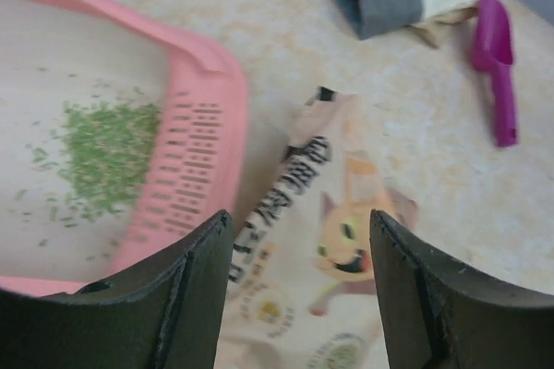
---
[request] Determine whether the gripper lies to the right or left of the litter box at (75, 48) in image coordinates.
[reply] right
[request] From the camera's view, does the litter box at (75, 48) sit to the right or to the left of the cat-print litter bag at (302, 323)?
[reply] left
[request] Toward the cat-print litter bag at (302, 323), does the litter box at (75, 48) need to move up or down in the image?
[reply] down
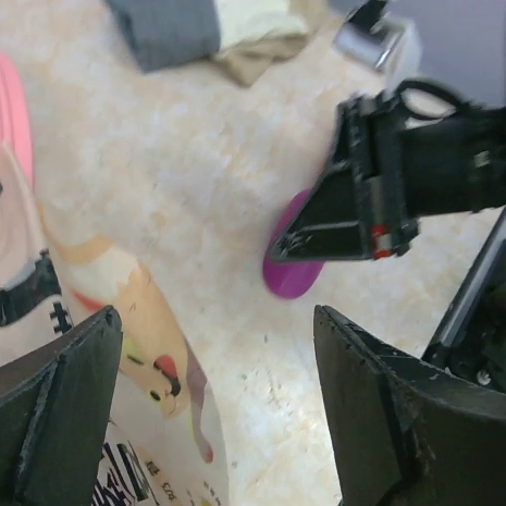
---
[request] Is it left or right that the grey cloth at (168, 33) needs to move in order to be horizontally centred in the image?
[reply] right
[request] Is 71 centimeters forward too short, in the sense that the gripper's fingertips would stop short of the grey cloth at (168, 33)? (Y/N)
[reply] N
